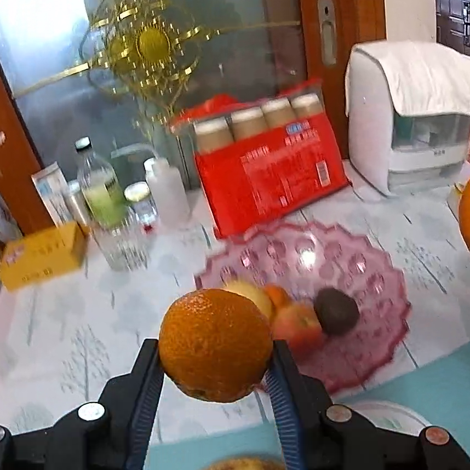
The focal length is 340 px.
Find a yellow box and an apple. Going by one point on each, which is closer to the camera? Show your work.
Yellow box: pixel (51, 252), depth ≈ 59.9 cm
Apple: pixel (294, 324), depth ≈ 38.1 cm
Depths: 38.1 < 59.9
Answer: apple
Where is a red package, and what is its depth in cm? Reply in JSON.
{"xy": [255, 181], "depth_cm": 54.7}
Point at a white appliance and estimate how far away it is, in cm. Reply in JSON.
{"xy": [413, 97], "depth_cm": 42.7}
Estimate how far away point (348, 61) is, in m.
0.58
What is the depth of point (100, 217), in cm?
63.6
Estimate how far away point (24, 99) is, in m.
0.56
